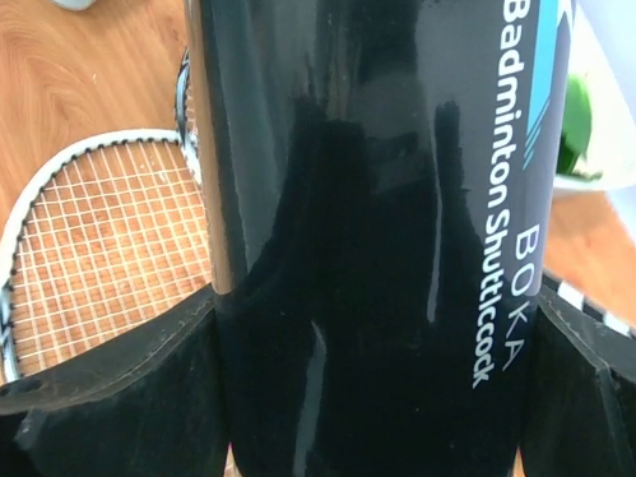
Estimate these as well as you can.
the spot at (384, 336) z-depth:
3.3 in
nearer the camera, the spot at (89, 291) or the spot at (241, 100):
the spot at (241, 100)
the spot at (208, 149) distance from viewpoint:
3.5 in
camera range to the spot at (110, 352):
3.9 in
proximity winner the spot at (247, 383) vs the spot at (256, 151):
the spot at (256, 151)
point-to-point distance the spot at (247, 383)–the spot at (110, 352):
1.0 in
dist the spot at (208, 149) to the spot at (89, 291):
10.0 in
